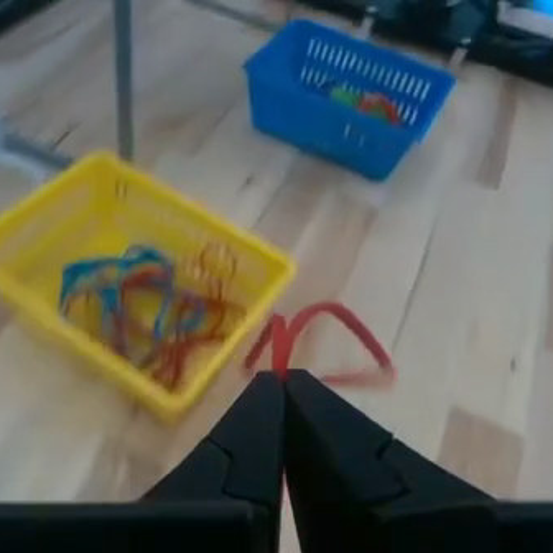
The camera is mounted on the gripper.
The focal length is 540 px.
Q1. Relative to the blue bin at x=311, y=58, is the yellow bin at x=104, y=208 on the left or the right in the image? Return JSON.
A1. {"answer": "left"}

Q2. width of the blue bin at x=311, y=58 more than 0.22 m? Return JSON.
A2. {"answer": false}

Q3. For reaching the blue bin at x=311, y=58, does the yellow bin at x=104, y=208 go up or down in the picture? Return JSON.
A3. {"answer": "up"}

